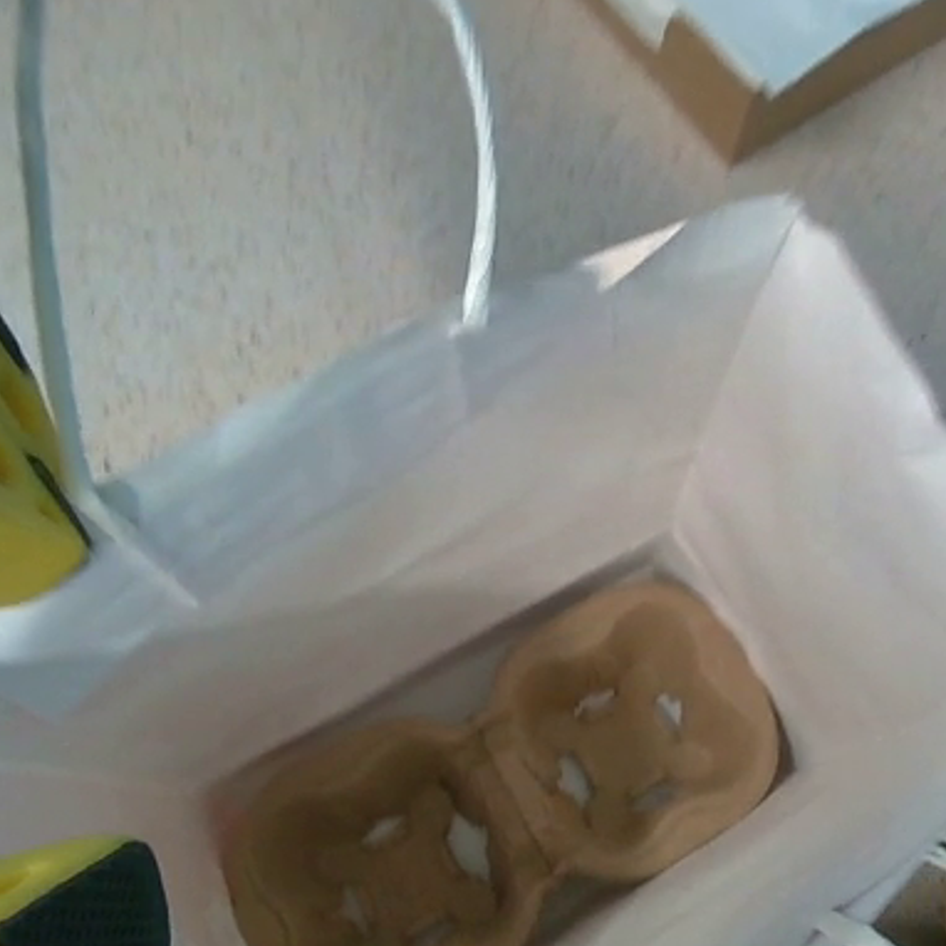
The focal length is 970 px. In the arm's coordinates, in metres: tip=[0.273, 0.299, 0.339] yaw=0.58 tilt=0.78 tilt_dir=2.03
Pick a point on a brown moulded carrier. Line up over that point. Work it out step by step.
Brown moulded carrier: pixel (503, 823)
Where the gripper would land: (544, 846)
Error right in the picture: about -0.016 m
Error up in the picture: about 0.009 m
Picture right, in the arm's axes = (cos(yaw), sin(yaw)) = (cos(0.58), sin(0.58)) = (0.836, 0.548)
Picture up, in the arm's axes = (-sin(yaw), cos(yaw)) = (-0.548, 0.836)
Move = error right * picture right + error up * picture up = -0.016 * (0.836, 0.548) + 0.009 * (-0.548, 0.836) = (-0.018, -0.001) m
Target = tip + move = (0.273, 0.299) + (-0.018, -0.001) = (0.255, 0.298) m
Distance to move = sqrt((-0.018)^2 + (-0.001)^2) = 0.018 m
Lined up to begin with (within 0.02 m)? 0.018 < 0.02, so yes
